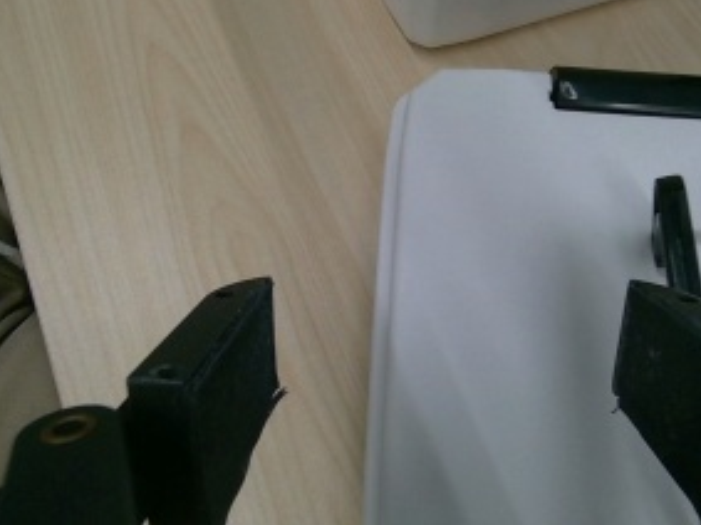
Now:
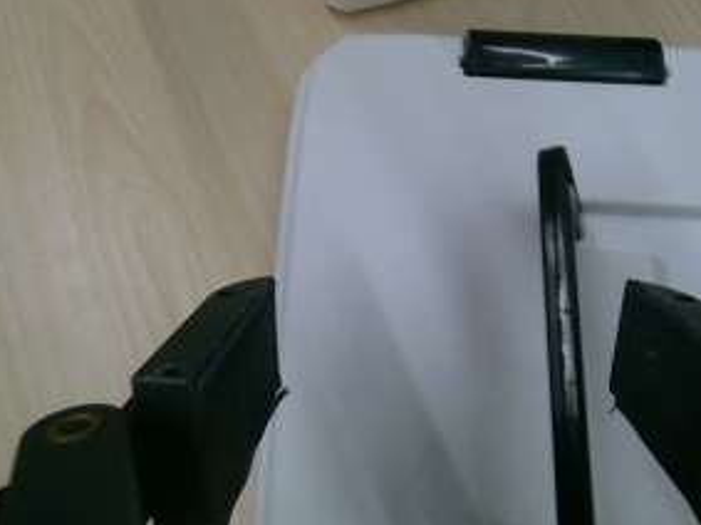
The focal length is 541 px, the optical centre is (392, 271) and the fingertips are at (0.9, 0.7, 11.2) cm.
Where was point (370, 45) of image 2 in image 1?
[464, 79]
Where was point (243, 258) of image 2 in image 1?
[337, 279]
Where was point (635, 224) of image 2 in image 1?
out of view
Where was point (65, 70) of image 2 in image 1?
[162, 97]
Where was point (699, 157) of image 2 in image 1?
out of view
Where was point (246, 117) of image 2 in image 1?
[335, 144]
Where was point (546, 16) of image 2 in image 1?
[616, 55]
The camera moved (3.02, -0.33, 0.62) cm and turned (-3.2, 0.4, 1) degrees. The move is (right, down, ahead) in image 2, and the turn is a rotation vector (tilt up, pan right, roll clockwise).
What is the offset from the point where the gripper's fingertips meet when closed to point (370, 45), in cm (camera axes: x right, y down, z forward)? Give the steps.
Match in image 1: (464, 79)
Lens distortion: small
With the camera's turn undone = (464, 79) rotated by (3.2, -0.4, -1) degrees = (458, 43)
Disparity in x = 458 - 370 = 88 px
Pixels from centre = 458 - 392 = 66 px
Depth = (focal length · move right - pixels from centre · move ahead) / disparity = (541 · 3.02 - 66 · 0.62) / 88 = (1633.82 - 40.92) / 88 = 1592.9 / 88 = 18.1 cm
Right of the camera = (x - centre x) · depth / focal length = (370 - 392) · 18.1 / 541 = -0.7 cm
Down from the camera = (y - centre y) · depth / focal length = (45 - 271) · 18.1 / 541 = -7.6 cm
From the fingertips = (right, down, depth) - fingertips = (-0.7, -7.6, 18.1) - (0.9, 0.7, 11.2) = (-1.6, -8.3, 6.9) cm
Between the fingers? no
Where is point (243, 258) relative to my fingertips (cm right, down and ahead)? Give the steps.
Match in image 1: (337, 279)
Lens distortion: small
With the camera's turn undone = (337, 279) rotated by (3.2, -0.4, -1) degrees = (333, 250)
Disparity in x = 333 - 243 = 90 px
Pixels from centre = 333 - 392 = -59 px
Depth = (focal length · move right - pixels from centre · move ahead) / disparity = (541 · 3.02 - (-59) · 0.62) / 90 = (1633.82 - (-36.58)) / 90 = 1670.4 / 90 = 18.6 cm
Right of the camera = (x - centre x) · depth / focal length = (243 - 392) · 18.6 / 541 = -5.1 cm
Down from the camera = (y - centre y) · depth / focal length = (258 - 271) · 18.6 / 541 = -0.4 cm
From the fingertips = (right, down, depth) - fingertips = (-5.1, -0.4, 18.6) - (0.9, 0.7, 11.2) = (-6.0, -1.1, 7.4) cm
Between the fingers? no
